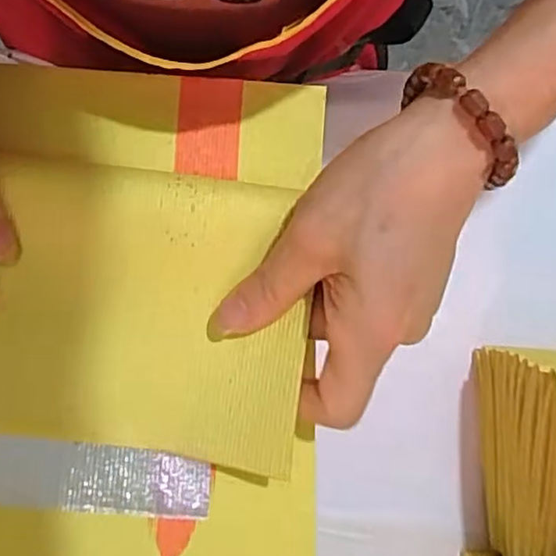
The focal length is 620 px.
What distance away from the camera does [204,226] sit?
0.248 m

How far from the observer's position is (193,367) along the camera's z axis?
0.840 feet

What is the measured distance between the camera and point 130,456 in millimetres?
260

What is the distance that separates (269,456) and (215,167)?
11.8 cm

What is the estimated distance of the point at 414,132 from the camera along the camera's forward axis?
0.694ft

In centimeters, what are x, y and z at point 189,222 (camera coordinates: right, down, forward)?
(-3.7, -2.3, 24.7)

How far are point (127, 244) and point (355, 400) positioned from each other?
0.339 feet

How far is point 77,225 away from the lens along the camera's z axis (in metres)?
0.244

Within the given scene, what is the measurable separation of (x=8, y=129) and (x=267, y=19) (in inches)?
4.88

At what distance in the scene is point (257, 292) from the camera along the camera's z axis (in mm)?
240

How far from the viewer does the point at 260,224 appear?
0.250m

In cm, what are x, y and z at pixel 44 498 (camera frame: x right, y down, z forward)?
(-9.4, 8.5, 25.2)

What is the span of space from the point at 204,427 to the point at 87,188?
4.15 inches

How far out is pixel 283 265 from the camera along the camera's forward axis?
231 mm

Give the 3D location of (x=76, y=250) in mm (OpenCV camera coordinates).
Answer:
(-83, -12, 246)

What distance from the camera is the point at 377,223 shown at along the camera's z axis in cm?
21.4
